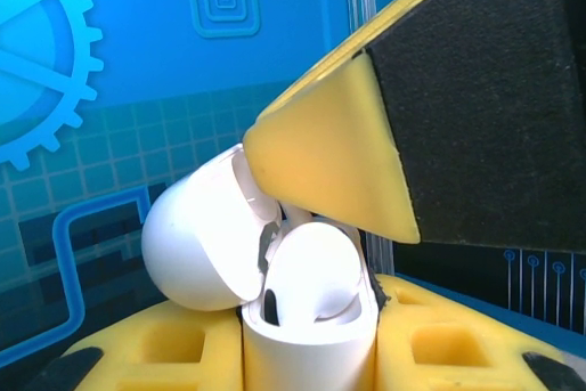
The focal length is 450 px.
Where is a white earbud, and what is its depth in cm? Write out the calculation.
Location: (316, 271)
Edge pixels: (267, 293), (357, 252)
Span in pixels = √((357 - 267)² + (293 - 252)²) = 99 px
Physical span ≈ 1.5 cm
Distance = focal length × physical span / span in pixels = 450 × 1.5 / 99 = 6.8 cm
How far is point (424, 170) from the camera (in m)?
0.07
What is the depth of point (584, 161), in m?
0.07
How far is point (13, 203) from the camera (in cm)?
48.0
